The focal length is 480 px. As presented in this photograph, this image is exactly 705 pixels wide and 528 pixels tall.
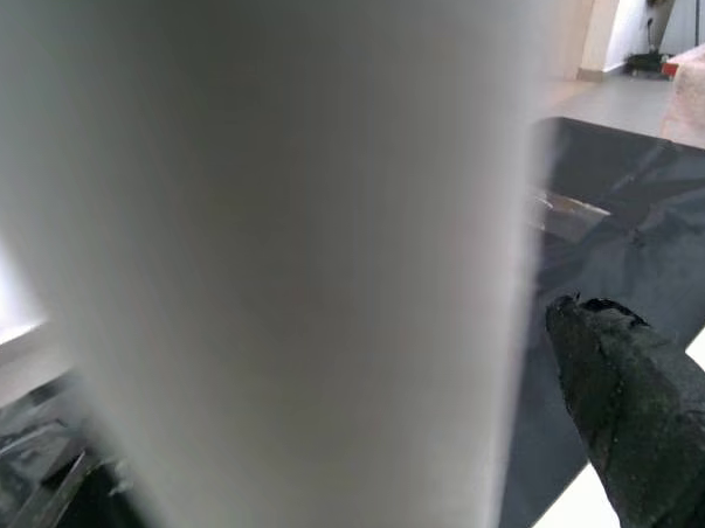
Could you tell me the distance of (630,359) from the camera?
7.1 centimetres

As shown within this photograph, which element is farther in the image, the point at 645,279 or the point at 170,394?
the point at 645,279

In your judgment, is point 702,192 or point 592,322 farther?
point 702,192

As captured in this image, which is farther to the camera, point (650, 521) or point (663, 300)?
point (663, 300)

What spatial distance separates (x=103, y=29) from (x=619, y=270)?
389 millimetres

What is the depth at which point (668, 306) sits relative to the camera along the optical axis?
0.319 metres

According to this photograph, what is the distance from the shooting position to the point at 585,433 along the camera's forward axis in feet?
0.256

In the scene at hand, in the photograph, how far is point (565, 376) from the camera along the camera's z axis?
0.085 m

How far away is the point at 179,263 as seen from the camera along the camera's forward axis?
37 mm

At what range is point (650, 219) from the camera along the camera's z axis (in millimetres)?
409

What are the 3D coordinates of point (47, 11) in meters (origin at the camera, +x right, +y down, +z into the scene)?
(-0.021, -0.017, 0.033)

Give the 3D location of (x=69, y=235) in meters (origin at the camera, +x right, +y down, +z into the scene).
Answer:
(-0.023, -0.002, 0.039)

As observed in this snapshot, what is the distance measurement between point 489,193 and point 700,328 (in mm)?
339

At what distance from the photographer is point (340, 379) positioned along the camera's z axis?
0.042 metres

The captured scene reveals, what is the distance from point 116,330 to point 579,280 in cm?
35.7

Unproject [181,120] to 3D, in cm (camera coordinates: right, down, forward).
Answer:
(-1.2, -1.0, 3.3)

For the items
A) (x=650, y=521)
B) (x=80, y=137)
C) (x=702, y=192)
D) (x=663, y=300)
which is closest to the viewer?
(x=80, y=137)

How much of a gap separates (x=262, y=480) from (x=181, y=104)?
0.113 ft

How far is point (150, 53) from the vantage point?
1.25 inches

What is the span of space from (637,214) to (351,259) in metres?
0.458

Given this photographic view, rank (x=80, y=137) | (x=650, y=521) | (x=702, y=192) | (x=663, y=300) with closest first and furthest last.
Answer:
(x=80, y=137)
(x=650, y=521)
(x=663, y=300)
(x=702, y=192)

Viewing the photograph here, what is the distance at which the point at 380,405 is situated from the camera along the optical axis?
44mm
